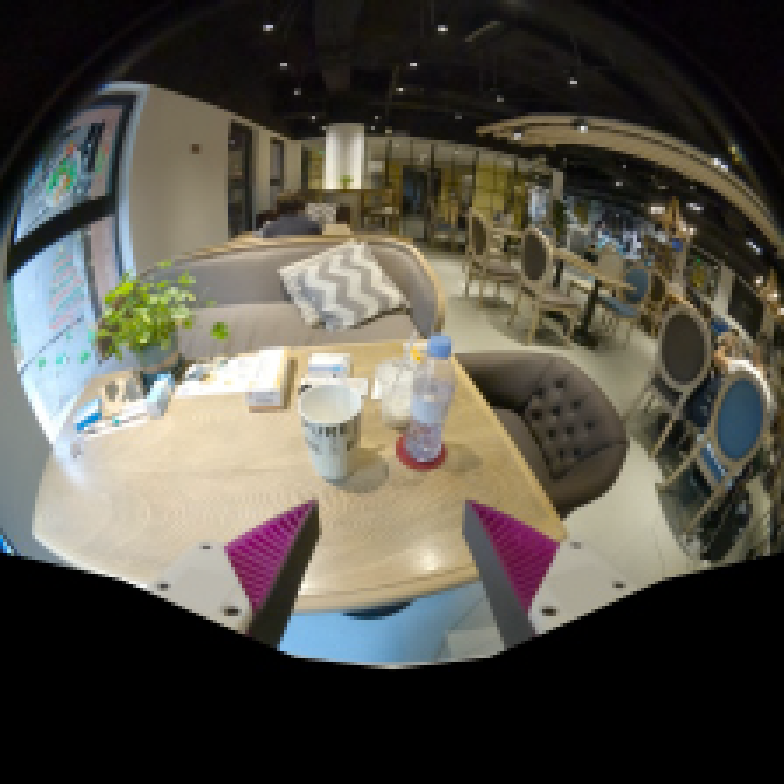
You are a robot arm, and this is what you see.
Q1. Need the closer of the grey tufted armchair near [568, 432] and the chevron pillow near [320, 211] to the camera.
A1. Between the chevron pillow near [320, 211] and the grey tufted armchair near [568, 432], the nearer to the camera turns out to be the grey tufted armchair.

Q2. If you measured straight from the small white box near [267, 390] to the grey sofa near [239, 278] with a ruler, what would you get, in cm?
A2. As the crow flies, the small white box near [267, 390] to the grey sofa near [239, 278] is 120.2 cm.

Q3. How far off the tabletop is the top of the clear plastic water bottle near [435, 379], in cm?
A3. Measured up from the tabletop, the highest point of the clear plastic water bottle near [435, 379] is at 21.2 cm.

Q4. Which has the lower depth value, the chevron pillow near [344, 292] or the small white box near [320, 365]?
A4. Comparing the chevron pillow near [344, 292] with the small white box near [320, 365], the nearer to the camera is the small white box.

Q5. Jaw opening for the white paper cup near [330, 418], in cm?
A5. The real-world width of the white paper cup near [330, 418] is close to 7.2 cm.

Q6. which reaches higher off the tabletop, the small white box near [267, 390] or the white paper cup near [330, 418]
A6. The one that's taller is the white paper cup.

